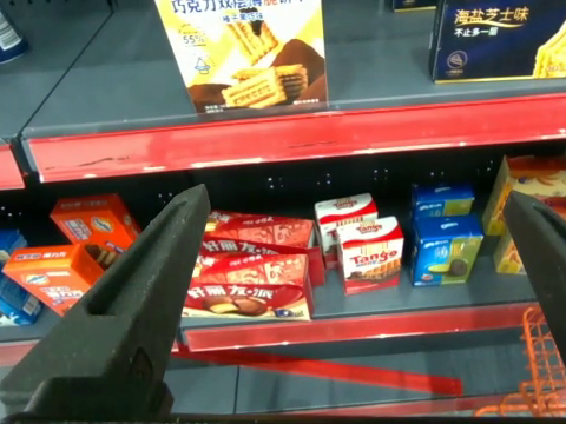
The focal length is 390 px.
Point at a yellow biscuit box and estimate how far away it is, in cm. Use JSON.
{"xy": [239, 47], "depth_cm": 28.2}
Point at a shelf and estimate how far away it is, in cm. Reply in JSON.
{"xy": [309, 134], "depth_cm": 33.3}
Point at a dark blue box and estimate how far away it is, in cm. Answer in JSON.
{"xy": [522, 34], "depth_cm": 31.9}
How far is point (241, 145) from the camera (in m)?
0.34
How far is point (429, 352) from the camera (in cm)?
96.0
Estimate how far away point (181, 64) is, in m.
0.29
